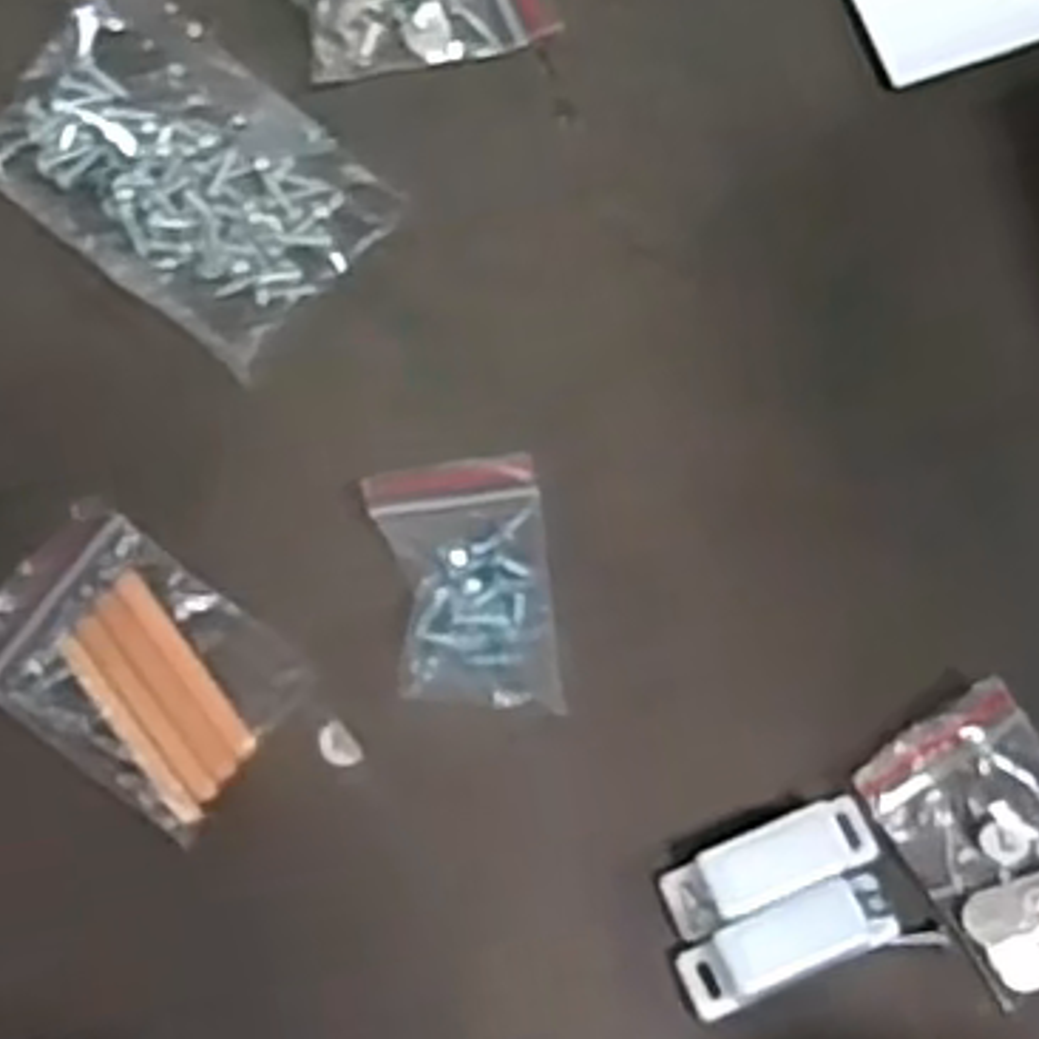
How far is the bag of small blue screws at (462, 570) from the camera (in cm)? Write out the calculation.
Opposite edges: (448, 463), (490, 711)
Actual size ≈ 5.5 cm
Size in the image = √((490 − 448)² + (711 − 463)²) = 252 px
Focal length ≈ 1670 px
Distance = focal length × actual size ÷ size in the image = 1670 × 5.5 ÷ 252 = 36.4 cm
